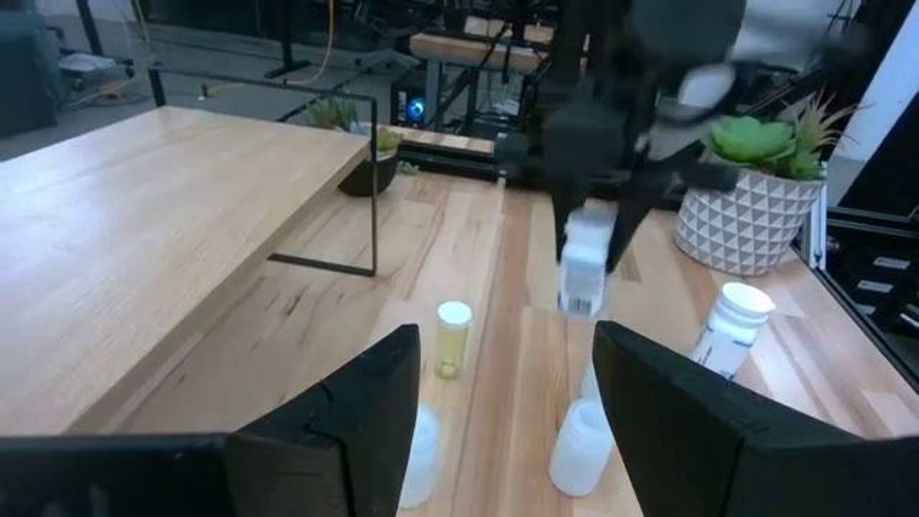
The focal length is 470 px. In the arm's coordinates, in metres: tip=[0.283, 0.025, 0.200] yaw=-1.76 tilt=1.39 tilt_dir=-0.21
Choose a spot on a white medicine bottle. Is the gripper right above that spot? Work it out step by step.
White medicine bottle: at (582, 267)
Spot straight below the gripper: below the image
Offset right in the image ≈ 0.095 m
Offset up in the image ≈ 0.234 m
Image right, in the arm's axes = (cos(yaw), sin(yaw)) = (cos(-1.76), sin(-1.76)) = (-0.188, -0.982)
Image up, in the arm's axes = (-sin(yaw), cos(yaw)) = (0.982, -0.188)
Move = offset right * image right + offset up * image up = 0.095 * (-0.188, -0.982) + 0.234 * (0.982, -0.188) = (0.212, -0.137) m
Goal = tip + move = (0.283, 0.025) + (0.212, -0.137) = (0.495, -0.112) m
Distance to move = sqrt(0.212^2 + (-0.137)^2) = 0.252 m
Lined up (within 0.02 m)? 0.252 >= 0.02, so no
